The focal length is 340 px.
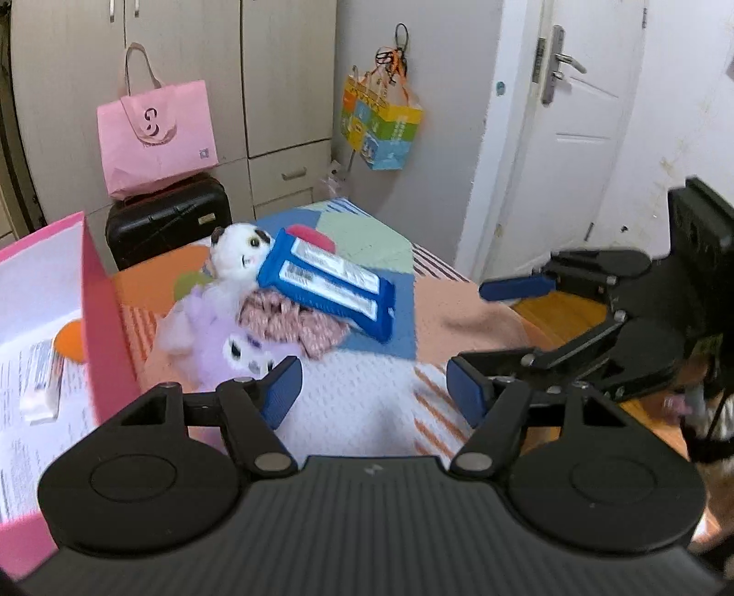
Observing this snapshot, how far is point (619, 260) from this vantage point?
19.9 cm

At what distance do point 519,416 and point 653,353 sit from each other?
11.5cm

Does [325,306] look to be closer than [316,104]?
Yes

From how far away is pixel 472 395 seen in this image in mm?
117

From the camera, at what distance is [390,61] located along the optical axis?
800mm

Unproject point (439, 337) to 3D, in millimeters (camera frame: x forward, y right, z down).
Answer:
(316, 64, 50)

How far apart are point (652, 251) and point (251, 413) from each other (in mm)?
1733

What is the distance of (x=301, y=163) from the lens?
3.965 feet

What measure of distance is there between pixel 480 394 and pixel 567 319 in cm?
143.9

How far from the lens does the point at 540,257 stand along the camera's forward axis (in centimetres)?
121.5

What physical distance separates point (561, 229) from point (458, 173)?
63.6cm

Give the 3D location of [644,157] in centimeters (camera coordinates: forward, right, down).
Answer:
(105.8, 119.6, -55.3)

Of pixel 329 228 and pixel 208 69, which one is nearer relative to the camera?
pixel 329 228

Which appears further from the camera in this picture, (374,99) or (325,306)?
(374,99)

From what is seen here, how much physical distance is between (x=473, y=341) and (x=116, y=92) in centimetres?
102.0

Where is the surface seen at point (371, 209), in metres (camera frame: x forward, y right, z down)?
(1.213, 0.004, -0.267)

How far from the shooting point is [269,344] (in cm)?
26.0

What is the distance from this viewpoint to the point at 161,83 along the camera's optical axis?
2.301 ft

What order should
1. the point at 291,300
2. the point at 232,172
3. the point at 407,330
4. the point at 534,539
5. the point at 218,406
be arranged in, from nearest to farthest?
1. the point at 534,539
2. the point at 218,406
3. the point at 291,300
4. the point at 407,330
5. the point at 232,172

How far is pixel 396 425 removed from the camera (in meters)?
0.243

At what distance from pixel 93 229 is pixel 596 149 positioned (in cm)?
172.6

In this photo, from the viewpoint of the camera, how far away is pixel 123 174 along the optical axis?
66.7 cm

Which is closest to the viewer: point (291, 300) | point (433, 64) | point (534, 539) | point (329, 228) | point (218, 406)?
point (534, 539)
